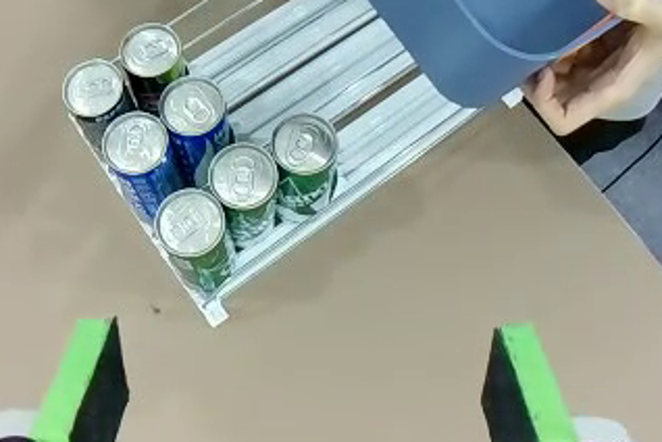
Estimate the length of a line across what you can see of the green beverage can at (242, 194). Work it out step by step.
Actual span ≈ 4.5 cm
Edges: (221, 203), (277, 180)
Span in pixels = √((277 − 221)² + (203 − 180)²) = 61 px
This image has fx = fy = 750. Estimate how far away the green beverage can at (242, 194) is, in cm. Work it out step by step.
Distance from the camera = focal length × actual span / span in pixels = 750 × 4.5 / 61 = 55.3 cm
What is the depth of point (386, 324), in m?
0.651
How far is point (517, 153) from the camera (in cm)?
71.6
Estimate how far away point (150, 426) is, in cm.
61.5
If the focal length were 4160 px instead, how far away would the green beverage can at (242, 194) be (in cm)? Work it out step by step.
Distance from the camera = focal length × actual span / span in pixels = 4160 × 4.5 / 61 = 306.9 cm
